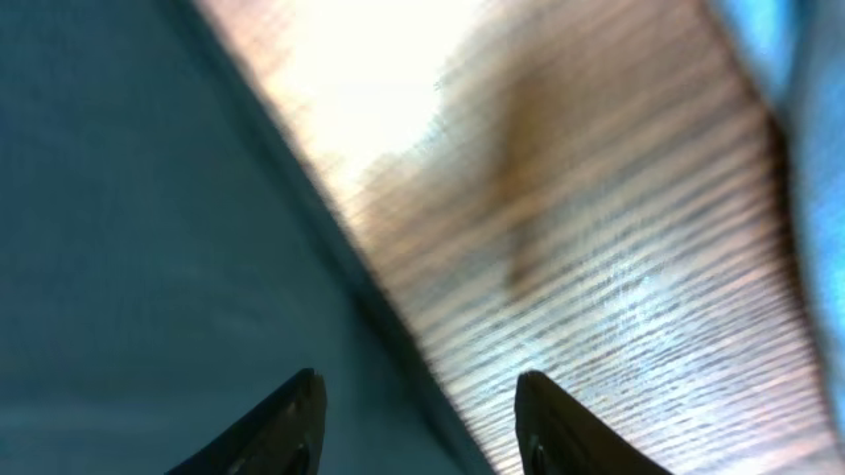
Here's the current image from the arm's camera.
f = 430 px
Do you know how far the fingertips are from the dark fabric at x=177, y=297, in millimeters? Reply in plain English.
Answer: From the end effector fingertips to the dark fabric at x=177, y=297 it is 85 millimetres.
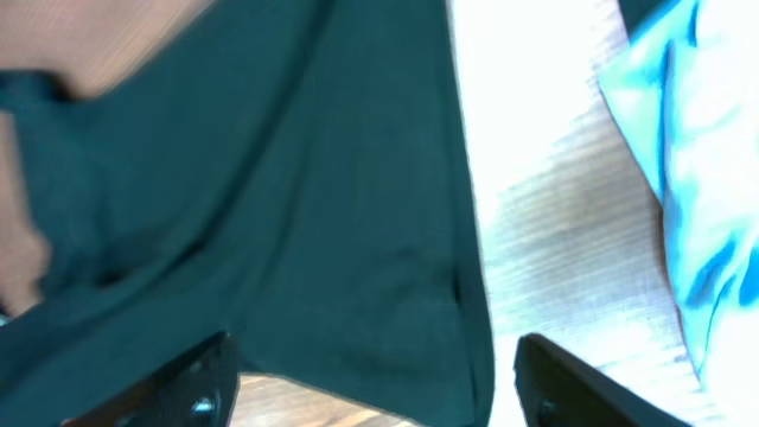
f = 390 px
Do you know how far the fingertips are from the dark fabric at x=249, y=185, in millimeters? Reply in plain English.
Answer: From the end effector fingertips to the dark fabric at x=249, y=185 it is 267 millimetres.
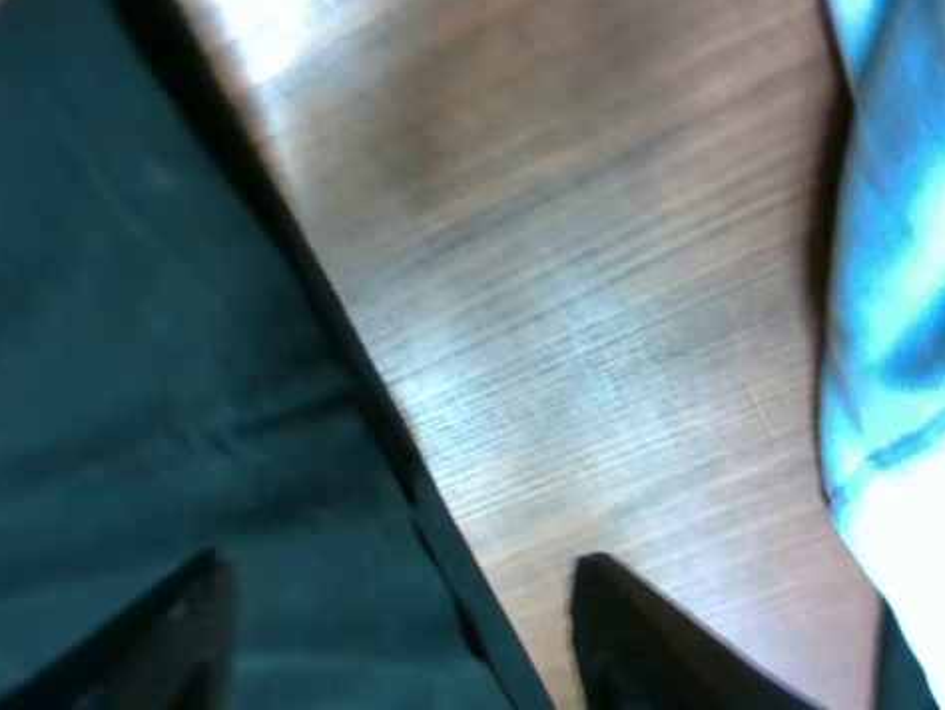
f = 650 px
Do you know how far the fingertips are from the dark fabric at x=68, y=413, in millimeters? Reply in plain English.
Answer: From the end effector fingertips to the dark fabric at x=68, y=413 it is 108 millimetres.
